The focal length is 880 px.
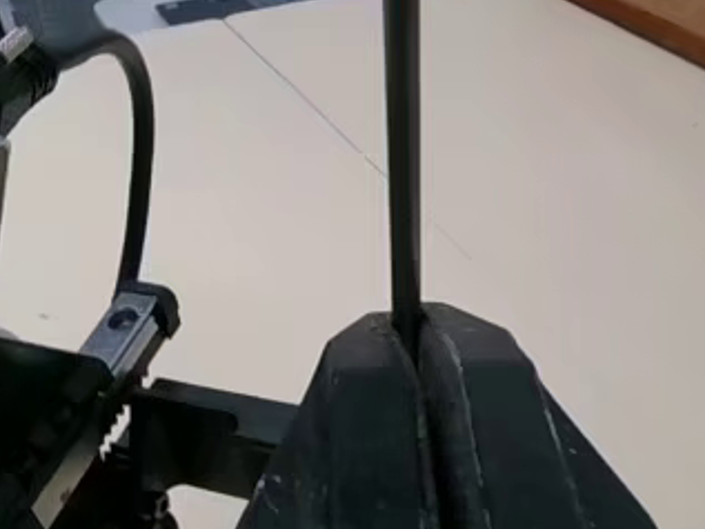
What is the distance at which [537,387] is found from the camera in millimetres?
75

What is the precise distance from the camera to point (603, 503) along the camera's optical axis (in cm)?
6.6

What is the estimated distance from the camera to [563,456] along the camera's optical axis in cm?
6.9

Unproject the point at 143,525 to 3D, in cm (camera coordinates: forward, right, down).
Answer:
(18.0, -4.3, 5.4)

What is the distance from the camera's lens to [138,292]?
0.603 feet

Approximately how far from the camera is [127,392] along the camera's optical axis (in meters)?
0.170

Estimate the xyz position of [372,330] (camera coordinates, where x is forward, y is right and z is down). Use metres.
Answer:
(0.088, 0.002, 0.007)

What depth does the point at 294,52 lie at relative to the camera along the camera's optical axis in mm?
671

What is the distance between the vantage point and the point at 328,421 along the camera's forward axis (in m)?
0.072

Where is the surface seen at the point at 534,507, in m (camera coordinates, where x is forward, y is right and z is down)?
(0.064, 0.013, 0.018)

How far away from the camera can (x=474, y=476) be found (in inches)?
2.63

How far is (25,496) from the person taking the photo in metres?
0.141
